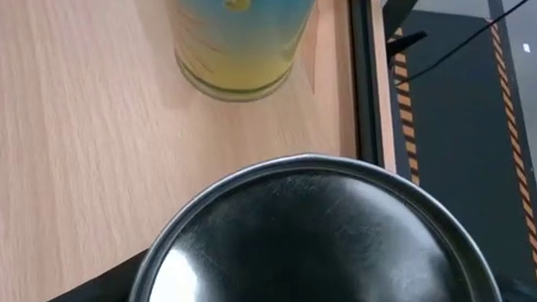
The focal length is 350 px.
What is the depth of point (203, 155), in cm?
18.5
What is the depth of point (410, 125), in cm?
126.2
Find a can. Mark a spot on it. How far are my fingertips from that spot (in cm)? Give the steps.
Where the fingertips would meet: at (295, 246), depth ≈ 10.9 cm
Can: at (317, 274), depth ≈ 7.4 cm
Ahead = object depth - fingertip depth = 7.4 - 10.9 = -3.5 cm
Right of the fingertips ≈ 0.1 cm
Down from the fingertips ≈ 0.0 cm
Straight-line distance = √(ahead² + right² + down²) = √((-3.5)² + 0.1² + 0.0²) = 3.5 cm
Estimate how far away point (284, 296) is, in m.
0.073
